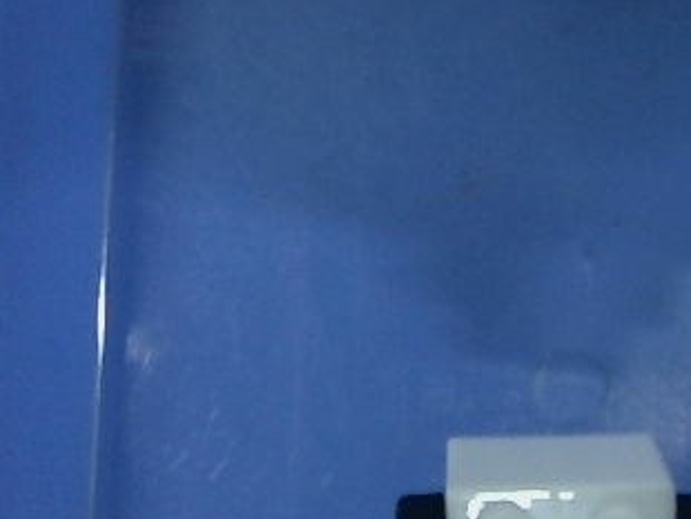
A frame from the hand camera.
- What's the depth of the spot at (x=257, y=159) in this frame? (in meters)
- 0.229 m
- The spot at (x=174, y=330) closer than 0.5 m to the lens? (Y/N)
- Y
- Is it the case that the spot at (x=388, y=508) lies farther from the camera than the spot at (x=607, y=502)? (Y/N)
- Y
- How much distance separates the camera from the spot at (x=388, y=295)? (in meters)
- 0.227 m
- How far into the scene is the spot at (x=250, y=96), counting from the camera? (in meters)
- 0.226 m
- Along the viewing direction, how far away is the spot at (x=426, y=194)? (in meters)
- 0.220 m
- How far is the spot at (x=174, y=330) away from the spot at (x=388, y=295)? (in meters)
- 0.051 m
